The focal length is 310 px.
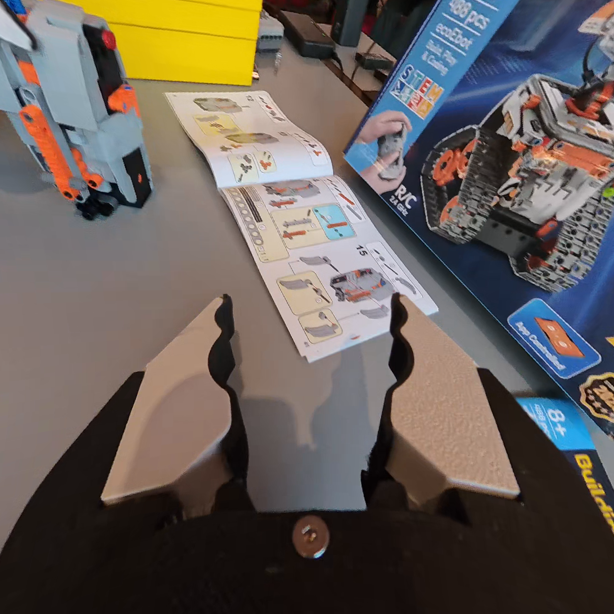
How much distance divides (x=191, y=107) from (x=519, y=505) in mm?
436

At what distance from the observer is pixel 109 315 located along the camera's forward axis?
0.664 feet

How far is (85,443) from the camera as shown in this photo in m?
0.070

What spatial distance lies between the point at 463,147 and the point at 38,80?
27.2cm

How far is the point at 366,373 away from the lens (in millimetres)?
210

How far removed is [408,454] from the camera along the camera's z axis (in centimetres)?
6.5

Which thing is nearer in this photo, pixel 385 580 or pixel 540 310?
pixel 385 580

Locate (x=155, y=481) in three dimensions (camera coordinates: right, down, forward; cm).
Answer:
(-3.0, 3.5, 6.1)

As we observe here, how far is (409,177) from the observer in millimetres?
273

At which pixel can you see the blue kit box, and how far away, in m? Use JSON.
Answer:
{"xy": [546, 170], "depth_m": 0.203}

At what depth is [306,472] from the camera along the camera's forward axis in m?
0.168

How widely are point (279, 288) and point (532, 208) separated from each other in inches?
7.24

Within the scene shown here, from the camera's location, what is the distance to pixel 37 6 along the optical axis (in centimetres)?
16.5

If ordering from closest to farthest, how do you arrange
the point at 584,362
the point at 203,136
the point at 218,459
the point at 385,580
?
the point at 385,580, the point at 218,459, the point at 584,362, the point at 203,136

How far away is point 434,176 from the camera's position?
0.843ft

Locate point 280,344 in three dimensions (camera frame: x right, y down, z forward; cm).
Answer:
(-1.7, 2.6, 21.1)

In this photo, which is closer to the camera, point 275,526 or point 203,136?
point 275,526

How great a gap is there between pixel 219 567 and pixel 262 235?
238 millimetres

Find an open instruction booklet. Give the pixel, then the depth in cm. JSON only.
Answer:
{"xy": [286, 198], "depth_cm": 29.0}
